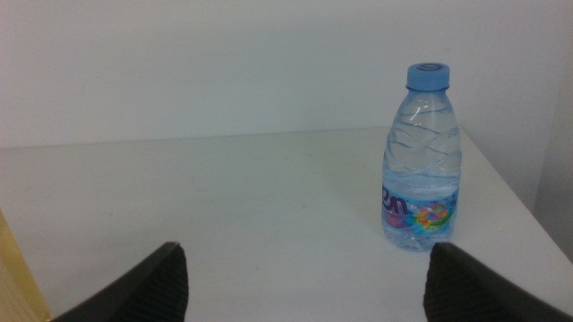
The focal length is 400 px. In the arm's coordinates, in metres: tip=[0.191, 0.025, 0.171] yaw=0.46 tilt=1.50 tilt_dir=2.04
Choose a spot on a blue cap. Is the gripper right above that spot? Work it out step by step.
Blue cap: pixel (428, 74)
Spot straight below the gripper: below the image
Error right in the image: about 0.103 m
Error up in the image: about 0.217 m
Image right, in the arm's axes = (cos(yaw), sin(yaw)) = (cos(0.46), sin(0.46)) = (0.896, 0.444)
Image up, in the arm's axes = (-sin(yaw), cos(yaw)) = (-0.444, 0.896)
Move = error right * image right + error up * image up = 0.103 * (0.896, 0.444) + 0.217 * (-0.444, 0.896) = (-0.004, 0.240) m
Target = tip + move = (0.191, 0.025) + (-0.004, 0.240) = (0.187, 0.265) m
Distance to move = sqrt((-0.004)^2 + 0.240^2) = 0.240 m
Lined up (within 0.02 m)? 0.240 >= 0.02, so no
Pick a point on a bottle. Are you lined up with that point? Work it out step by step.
Bottle: pixel (423, 153)
Spot straight below the gripper: below the image
Error right in the image: about 0.101 m
Error up in the image: about 0.213 m
Image right, in the arm's axes = (cos(yaw), sin(yaw)) = (cos(0.46), sin(0.46)) = (0.896, 0.444)
Image up, in the arm's axes = (-sin(yaw), cos(yaw)) = (-0.444, 0.896)
Move = error right * image right + error up * image up = 0.101 * (0.896, 0.444) + 0.213 * (-0.444, 0.896) = (-0.004, 0.236) m
Target = tip + move = (0.191, 0.025) + (-0.004, 0.236) = (0.187, 0.261) m
Distance to move = sqrt((-0.004)^2 + 0.236^2) = 0.236 m
Lined up (within 0.02 m)? 0.236 >= 0.02, so no
